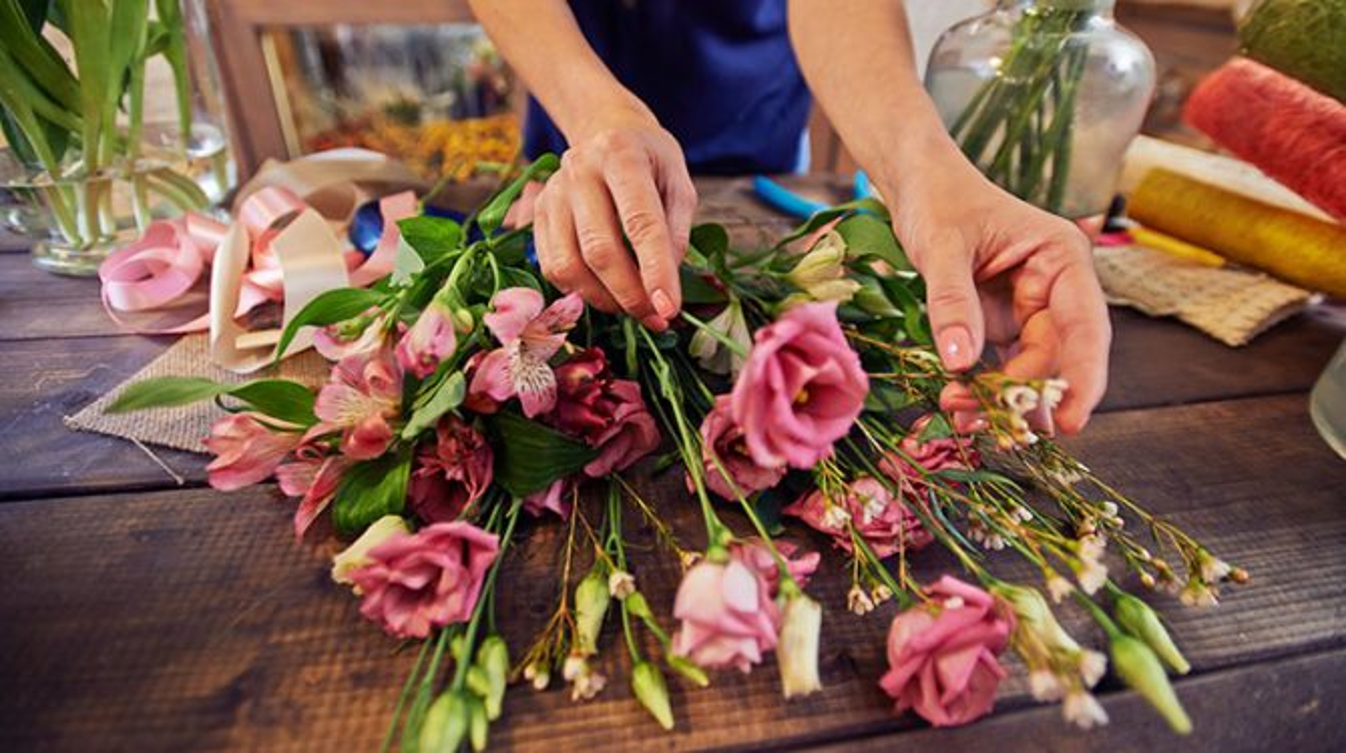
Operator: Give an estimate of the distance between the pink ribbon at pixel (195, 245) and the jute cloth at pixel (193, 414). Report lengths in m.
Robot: about 0.172 meters
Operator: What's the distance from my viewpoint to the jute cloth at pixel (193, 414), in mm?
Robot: about 495 millimeters
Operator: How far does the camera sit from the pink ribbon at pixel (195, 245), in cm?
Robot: about 61.2 centimeters
